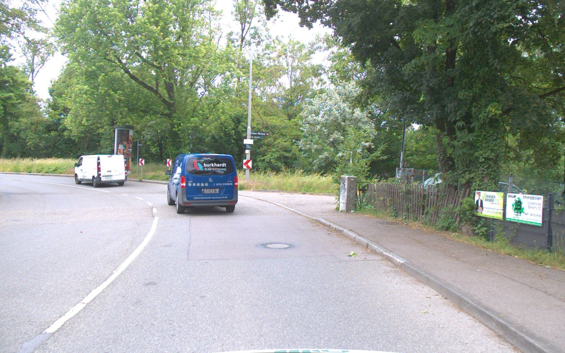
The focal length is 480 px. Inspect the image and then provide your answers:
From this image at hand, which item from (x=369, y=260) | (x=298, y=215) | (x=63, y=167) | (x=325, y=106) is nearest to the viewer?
(x=369, y=260)

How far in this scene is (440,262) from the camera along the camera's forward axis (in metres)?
6.93

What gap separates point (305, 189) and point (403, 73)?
14635 mm

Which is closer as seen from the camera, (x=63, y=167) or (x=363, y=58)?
(x=363, y=58)

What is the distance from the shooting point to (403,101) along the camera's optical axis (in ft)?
38.0

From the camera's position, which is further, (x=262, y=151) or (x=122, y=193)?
(x=262, y=151)

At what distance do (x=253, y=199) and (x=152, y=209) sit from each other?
4.85m

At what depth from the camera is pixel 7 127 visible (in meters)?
56.7

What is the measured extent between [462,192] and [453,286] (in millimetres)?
5567

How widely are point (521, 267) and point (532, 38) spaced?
157 inches

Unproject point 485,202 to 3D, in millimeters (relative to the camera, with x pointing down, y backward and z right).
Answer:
(547, -9533, 3976)

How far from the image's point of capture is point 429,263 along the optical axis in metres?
6.82

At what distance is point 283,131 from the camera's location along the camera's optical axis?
4230 centimetres

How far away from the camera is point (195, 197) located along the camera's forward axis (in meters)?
14.2

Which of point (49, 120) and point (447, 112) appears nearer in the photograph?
point (447, 112)

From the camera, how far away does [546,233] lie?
26.3 feet

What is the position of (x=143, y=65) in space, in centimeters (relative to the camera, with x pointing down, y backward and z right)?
(-703, -3237, -978)

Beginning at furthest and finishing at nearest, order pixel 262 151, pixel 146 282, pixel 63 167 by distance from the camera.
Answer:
pixel 63 167
pixel 262 151
pixel 146 282

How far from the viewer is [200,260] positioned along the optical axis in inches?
304

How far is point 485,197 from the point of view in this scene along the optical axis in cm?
978

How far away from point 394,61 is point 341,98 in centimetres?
1842

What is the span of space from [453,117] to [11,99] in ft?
186

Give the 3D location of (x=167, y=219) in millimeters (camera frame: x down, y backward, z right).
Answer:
(1237, -13350, -3359)
